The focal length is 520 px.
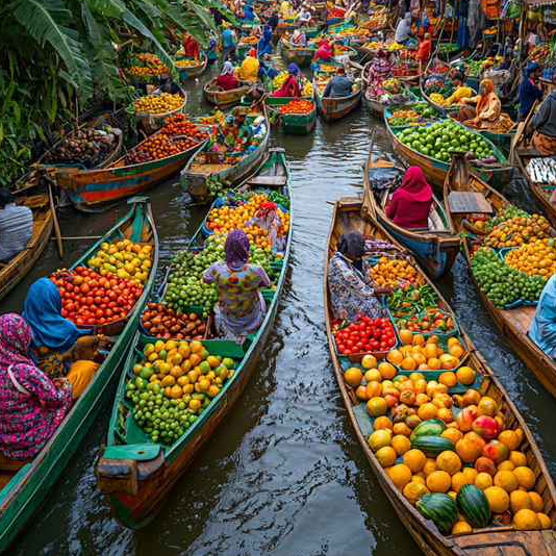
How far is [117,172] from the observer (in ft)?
35.0

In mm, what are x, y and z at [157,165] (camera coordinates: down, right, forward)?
(-2432, -2586, 11381)

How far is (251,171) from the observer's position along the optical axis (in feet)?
39.2

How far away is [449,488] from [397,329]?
224 centimetres

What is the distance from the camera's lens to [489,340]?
22.4ft

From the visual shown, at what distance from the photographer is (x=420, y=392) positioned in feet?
16.3

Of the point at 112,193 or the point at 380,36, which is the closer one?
the point at 112,193

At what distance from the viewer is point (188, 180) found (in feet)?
34.0

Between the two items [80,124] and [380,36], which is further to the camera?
[380,36]

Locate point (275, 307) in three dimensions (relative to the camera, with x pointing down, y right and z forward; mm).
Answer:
(390, -32, 6875)

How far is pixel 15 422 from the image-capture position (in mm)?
4405

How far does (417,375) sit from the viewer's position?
16.8ft

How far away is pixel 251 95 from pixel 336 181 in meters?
4.75

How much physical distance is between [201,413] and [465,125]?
32.8ft

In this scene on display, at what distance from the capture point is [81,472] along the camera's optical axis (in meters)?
5.31

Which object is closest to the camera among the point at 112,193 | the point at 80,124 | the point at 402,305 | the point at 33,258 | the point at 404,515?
the point at 404,515

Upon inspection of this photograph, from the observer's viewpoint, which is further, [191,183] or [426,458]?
[191,183]

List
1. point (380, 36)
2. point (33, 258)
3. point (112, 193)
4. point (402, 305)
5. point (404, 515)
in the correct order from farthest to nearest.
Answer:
point (380, 36), point (112, 193), point (33, 258), point (402, 305), point (404, 515)

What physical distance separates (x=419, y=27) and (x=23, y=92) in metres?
18.1

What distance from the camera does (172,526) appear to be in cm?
477

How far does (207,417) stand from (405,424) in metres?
1.83

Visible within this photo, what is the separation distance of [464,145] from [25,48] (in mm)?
8087

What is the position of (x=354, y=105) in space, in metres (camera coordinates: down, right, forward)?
(-5.41, 2.41, 16.46)
